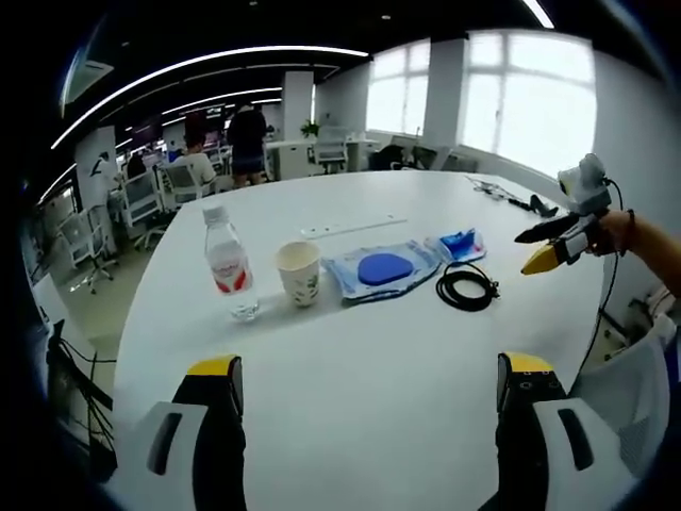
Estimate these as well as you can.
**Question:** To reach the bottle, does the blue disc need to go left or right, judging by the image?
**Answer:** Left.

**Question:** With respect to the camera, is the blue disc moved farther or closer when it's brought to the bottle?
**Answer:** Closer.

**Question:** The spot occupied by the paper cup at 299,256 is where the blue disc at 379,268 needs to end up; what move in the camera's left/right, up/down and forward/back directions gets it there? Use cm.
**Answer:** Left: 12.7 cm; up: 2.1 cm; back: 6.7 cm.

